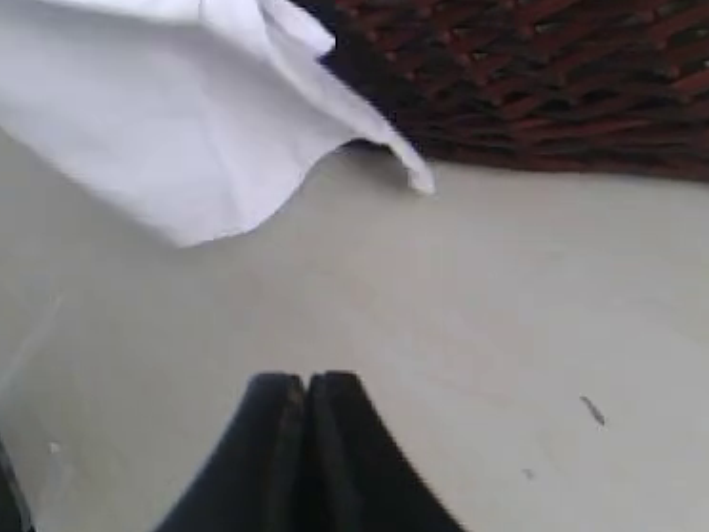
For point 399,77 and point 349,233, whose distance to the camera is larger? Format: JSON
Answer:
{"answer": "point 349,233"}
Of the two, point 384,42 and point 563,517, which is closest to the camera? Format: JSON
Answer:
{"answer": "point 563,517"}
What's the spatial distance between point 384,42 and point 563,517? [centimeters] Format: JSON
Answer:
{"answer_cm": 19.7}
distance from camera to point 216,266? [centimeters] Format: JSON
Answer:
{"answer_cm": 52.7}
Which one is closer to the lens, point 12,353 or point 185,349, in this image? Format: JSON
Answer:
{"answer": "point 185,349"}
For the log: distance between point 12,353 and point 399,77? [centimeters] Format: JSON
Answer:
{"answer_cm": 33.7}
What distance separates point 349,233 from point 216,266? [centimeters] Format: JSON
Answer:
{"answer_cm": 9.2}
